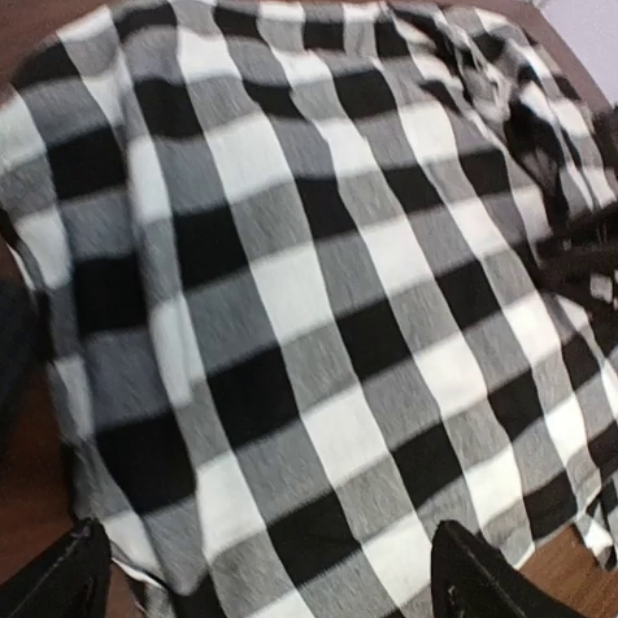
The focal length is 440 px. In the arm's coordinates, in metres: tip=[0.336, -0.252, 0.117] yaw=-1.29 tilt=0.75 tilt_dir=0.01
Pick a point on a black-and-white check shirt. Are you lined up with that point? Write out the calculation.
Black-and-white check shirt: at (275, 210)
Spot straight below the gripper: (214, 499)
Gap right in the picture ≈ 0.027 m
Gap up in the picture ≈ 0.146 m
Picture right, in the arm's axes = (cos(yaw), sin(yaw)) = (cos(-1.29), sin(-1.29)) = (0.277, -0.961)
Picture up, in the arm's axes = (-sin(yaw), cos(yaw)) = (0.961, 0.277)
Move = gap right · picture right + gap up · picture up = 0.027 · (0.277, -0.961) + 0.146 · (0.961, 0.277) = (0.148, 0.014) m
New position = tip + move = (0.336, -0.252) + (0.148, 0.014) = (0.484, -0.238) m
Distance to move = √(0.148² + 0.014²) = 0.149 m
Lined up (within 0.02 m)? 0.149 ≥ 0.02, so no
